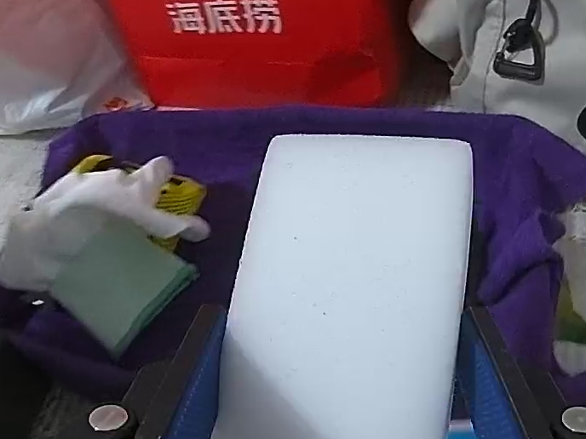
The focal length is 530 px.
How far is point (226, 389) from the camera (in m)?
0.10
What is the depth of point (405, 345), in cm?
10.3
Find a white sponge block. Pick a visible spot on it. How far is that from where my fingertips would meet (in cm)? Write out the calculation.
Where the fingertips would meet: at (349, 328), depth: about 12.9 cm
White sponge block: at (350, 287), depth: about 10.9 cm
Ahead = object depth - fingertip depth = 10.9 - 12.9 = -2.0 cm
Right of the fingertips: about 0.0 cm
Down from the fingertips: about -1.5 cm
Distance = sqrt(ahead^2 + right^2 + down^2) = sqrt((-2.0)^2 + 0.0^2 + (-1.5)^2) = 2.5 cm
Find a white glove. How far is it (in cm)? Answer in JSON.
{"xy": [52, 229], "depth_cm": 24.0}
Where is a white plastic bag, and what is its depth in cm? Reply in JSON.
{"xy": [14, 41], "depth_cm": 36.0}
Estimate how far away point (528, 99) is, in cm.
31.8
